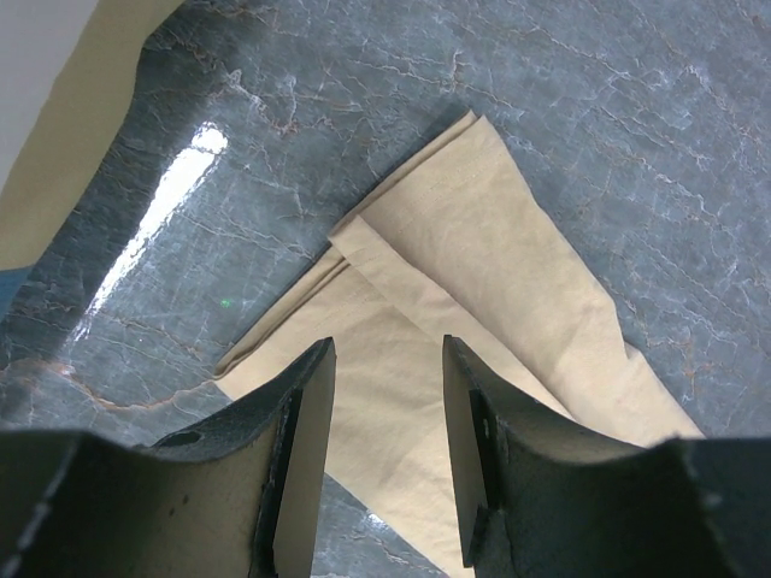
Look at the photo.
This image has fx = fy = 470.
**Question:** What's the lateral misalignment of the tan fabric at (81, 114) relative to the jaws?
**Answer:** left by 9.0cm

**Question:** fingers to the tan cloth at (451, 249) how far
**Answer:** 12.9cm

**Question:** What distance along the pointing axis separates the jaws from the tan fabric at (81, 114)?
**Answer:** 4.7cm

